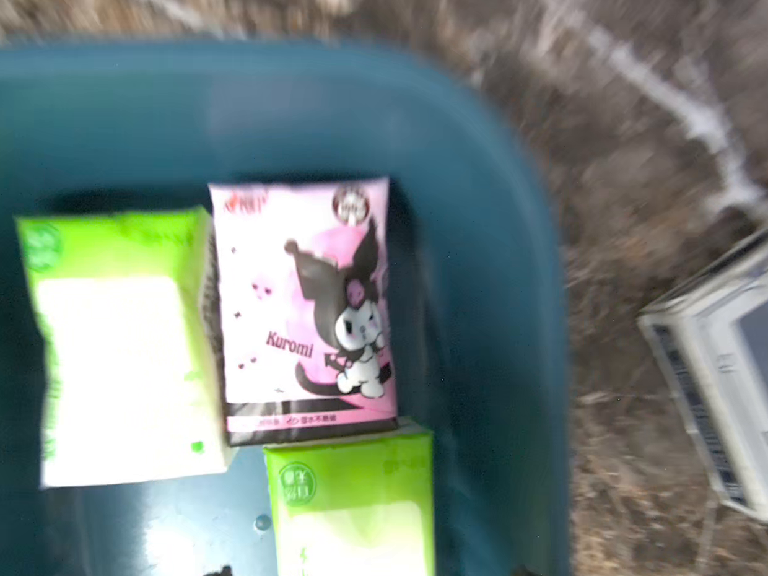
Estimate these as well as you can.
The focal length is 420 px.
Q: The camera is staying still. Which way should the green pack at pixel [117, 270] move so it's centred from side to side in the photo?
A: right
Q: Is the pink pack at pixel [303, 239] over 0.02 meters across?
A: Yes.
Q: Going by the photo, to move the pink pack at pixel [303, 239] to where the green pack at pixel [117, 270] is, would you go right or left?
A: left
